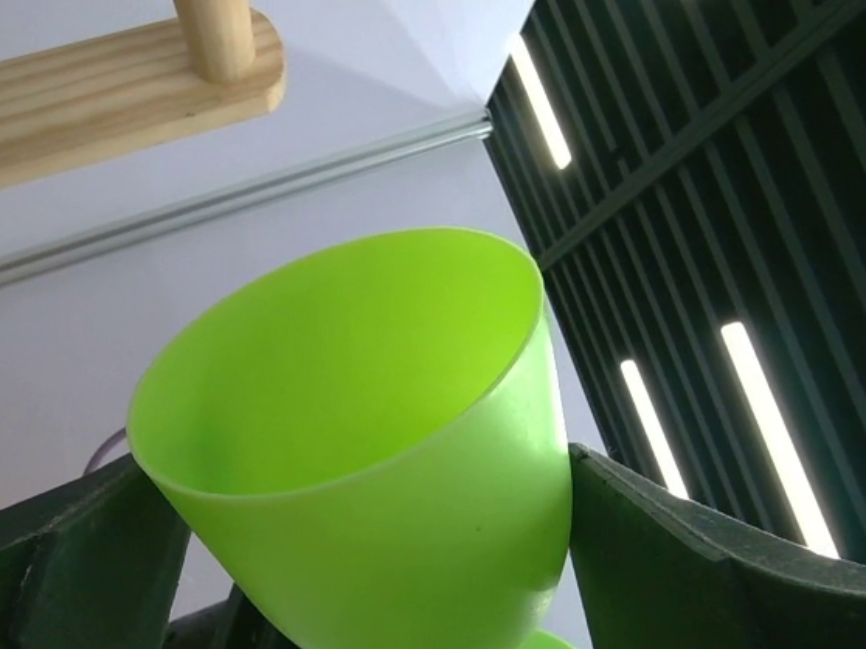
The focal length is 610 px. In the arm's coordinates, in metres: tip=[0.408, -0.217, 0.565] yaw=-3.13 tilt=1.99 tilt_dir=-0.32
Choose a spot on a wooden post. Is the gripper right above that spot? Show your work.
Wooden post: at (216, 24)
Where the gripper would land: (375, 450)
Offset right in the image ~ -0.182 m
Offset up in the image ~ 0.016 m
Image right, in the arm's axes = (cos(yaw), sin(yaw)) = (cos(-3.13), sin(-3.13)) = (-1.000, -0.012)
Image up, in the arm's axes = (-sin(yaw), cos(yaw)) = (0.012, -1.000)
Move = offset right * image right + offset up * image up = -0.182 * (-1.000, -0.012) + 0.016 * (0.012, -1.000) = (0.182, -0.014) m
Goal = tip + move = (0.408, -0.217) + (0.182, -0.014) = (0.590, -0.231) m
Length of the move = sqrt(0.182**2 + (-0.014)**2) = 0.183 m
Lined up (within 0.02 m)? 0.183 >= 0.02, so no
